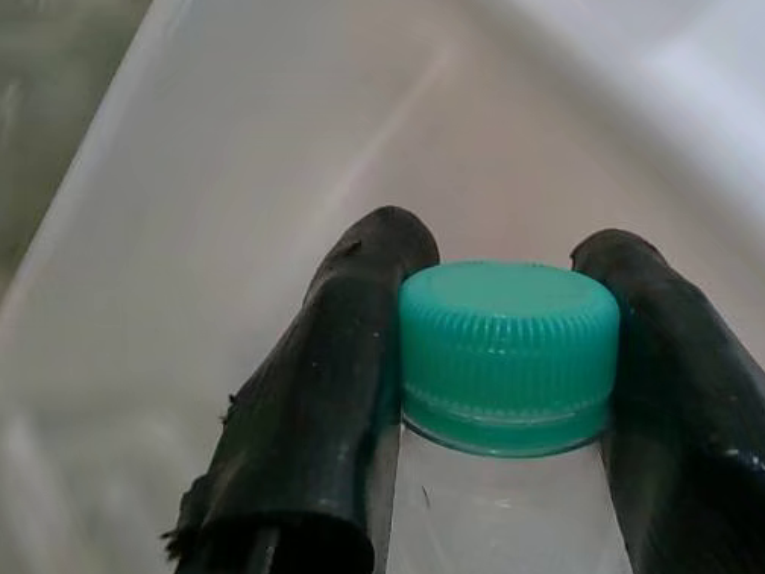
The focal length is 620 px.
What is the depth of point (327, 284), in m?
0.074
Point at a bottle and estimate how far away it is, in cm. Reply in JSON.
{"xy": [474, 310], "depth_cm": 7.1}
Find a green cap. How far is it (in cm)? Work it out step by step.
Position in the image: (509, 343)
Endpoints: (403, 354), (613, 365)
Size in the image = sqrt((613 - 403)**2 + (365 - 354)**2) = 210 px
True size ~ 2.5 cm
Depth = focal length * true size / size in the image = 620 * 2.5 / 210 = 7.4 cm
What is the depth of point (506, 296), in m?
0.075
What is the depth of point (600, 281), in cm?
8.1
